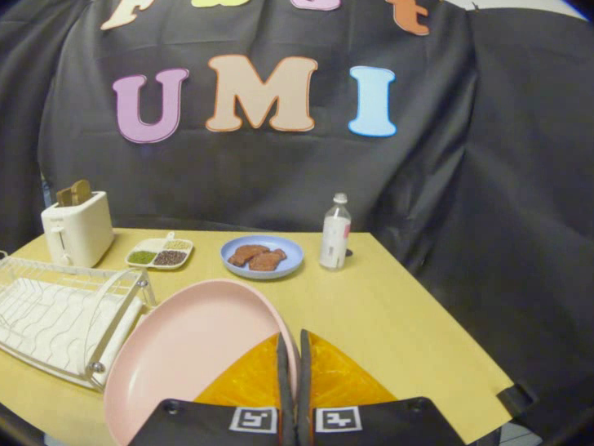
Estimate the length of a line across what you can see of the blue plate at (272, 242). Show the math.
True size ≈ 20.7 cm
Edge pixels: (221, 257), (303, 257)
Size in the image = 303 − 221 = 82 px
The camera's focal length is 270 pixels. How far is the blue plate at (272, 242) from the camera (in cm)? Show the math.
Distance from the camera = focal length × true size ÷ size in the image = 270 × 20.7 ÷ 82 = 68.2 cm
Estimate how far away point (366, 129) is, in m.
0.834
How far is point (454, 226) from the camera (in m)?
0.943
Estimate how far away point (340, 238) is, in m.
0.607
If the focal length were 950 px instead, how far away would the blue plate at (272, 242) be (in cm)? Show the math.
Distance from the camera = focal length × true size ÷ size in the image = 950 × 20.7 ÷ 82 = 239.8 cm
